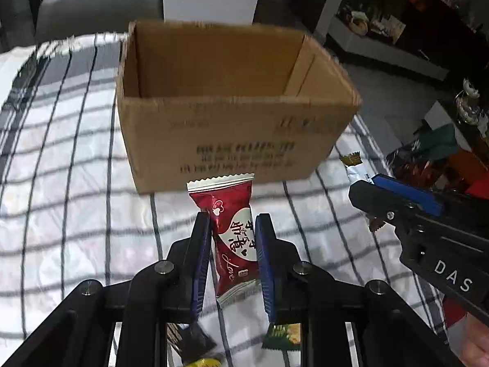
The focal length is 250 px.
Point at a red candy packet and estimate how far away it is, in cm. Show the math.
Position in the image: (229, 238)
Edges: (219, 176), (238, 285)
Size in the image = sqrt((238 - 219)**2 + (285 - 176)**2) = 111 px
Real size ~ 5.6 cm
Distance from the camera = focal length * real size / size in the image = 250 * 5.6 / 111 = 12.6 cm
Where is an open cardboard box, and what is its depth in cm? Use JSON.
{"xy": [232, 140], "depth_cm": 23.3}
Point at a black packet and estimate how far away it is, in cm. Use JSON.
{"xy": [191, 332], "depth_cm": 20.0}
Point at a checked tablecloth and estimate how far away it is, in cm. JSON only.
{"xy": [63, 206], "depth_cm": 25.8}
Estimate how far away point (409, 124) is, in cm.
183.7
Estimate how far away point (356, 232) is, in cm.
30.7
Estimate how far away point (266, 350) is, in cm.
20.5
